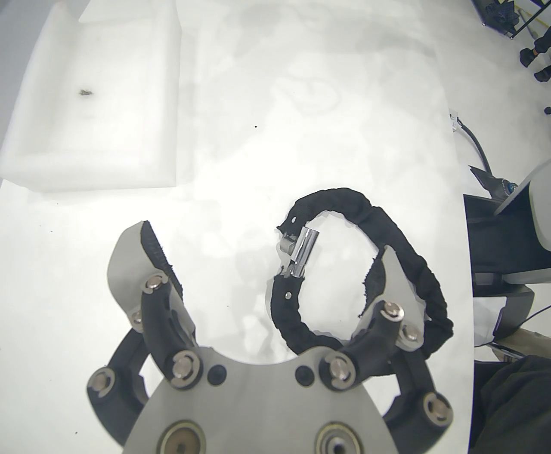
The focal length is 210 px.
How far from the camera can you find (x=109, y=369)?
0.068 meters

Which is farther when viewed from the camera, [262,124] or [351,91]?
[351,91]

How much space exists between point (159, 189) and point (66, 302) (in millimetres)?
149

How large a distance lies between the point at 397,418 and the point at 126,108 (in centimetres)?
33.1

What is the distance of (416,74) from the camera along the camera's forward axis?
31.6 cm

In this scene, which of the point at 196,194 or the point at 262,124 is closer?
the point at 196,194

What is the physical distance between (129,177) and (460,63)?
217.4 centimetres

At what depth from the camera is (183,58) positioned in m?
0.272

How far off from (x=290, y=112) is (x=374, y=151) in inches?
4.96

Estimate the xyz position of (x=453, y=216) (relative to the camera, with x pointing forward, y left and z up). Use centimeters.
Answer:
(26.9, -26.0, 2.0)

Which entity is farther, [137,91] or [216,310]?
[137,91]

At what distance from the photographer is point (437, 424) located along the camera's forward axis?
52 millimetres

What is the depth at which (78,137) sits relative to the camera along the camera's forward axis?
214 mm

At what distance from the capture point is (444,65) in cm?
124.7

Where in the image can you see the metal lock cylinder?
(303,254)

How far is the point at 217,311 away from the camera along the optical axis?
21.0 cm

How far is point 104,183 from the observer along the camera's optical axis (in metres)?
0.214

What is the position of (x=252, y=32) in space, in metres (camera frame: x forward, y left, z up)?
(0.295, 0.016, 0.300)
